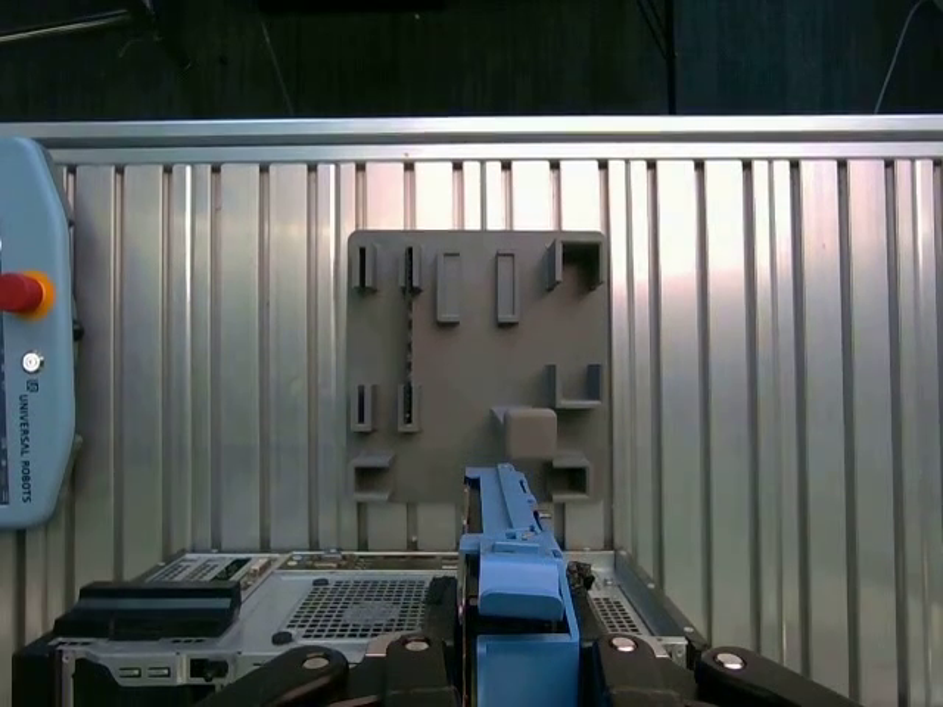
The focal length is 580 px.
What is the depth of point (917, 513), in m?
0.470
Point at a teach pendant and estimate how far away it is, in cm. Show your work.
Pixel: (30, 324)
Endpoints: (41, 148), (41, 525)
Apparent size = 525 - 148 = 377 px
True size ≈ 28.3 cm
Depth = focal length * true size / apparent size = 580 * 28.3 / 377 = 43.5 cm
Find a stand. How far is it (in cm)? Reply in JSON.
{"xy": [478, 368], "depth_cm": 46.2}
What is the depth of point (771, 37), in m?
1.316
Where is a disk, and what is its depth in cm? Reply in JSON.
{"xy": [513, 569], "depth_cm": 12.7}
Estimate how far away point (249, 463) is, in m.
0.466
